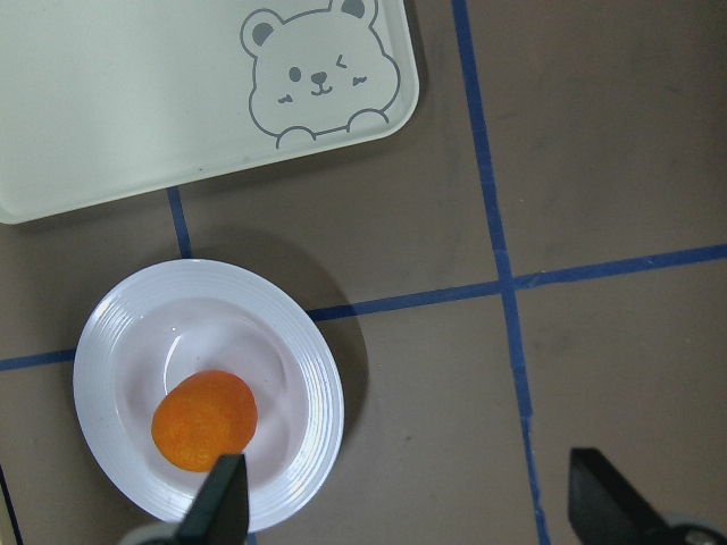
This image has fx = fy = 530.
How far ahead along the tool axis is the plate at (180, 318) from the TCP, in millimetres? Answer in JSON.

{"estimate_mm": 258}

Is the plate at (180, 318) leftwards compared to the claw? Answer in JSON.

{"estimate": true}

